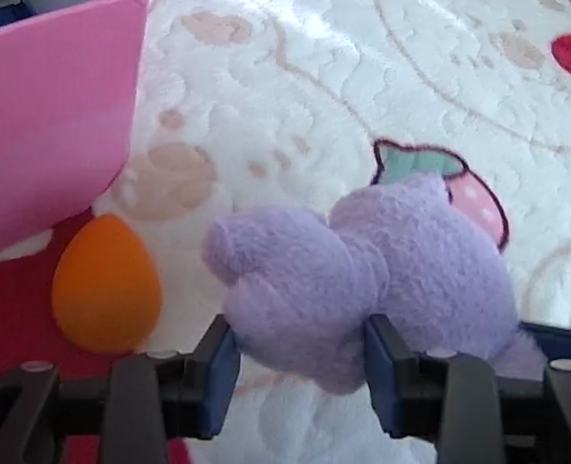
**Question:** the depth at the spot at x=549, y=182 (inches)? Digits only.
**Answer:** 12.0

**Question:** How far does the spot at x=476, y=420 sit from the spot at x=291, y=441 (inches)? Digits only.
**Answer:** 5.3

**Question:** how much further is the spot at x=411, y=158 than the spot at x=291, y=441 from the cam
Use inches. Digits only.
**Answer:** 3.3

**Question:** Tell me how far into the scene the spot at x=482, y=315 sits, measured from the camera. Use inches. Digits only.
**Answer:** 6.4

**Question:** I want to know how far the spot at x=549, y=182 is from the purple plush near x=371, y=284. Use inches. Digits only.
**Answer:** 7.8

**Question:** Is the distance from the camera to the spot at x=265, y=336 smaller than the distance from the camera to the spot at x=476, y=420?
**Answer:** No.

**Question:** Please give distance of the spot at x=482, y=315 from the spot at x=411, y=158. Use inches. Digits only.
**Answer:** 5.5

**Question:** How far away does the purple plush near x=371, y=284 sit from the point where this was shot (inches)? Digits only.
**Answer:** 6.2

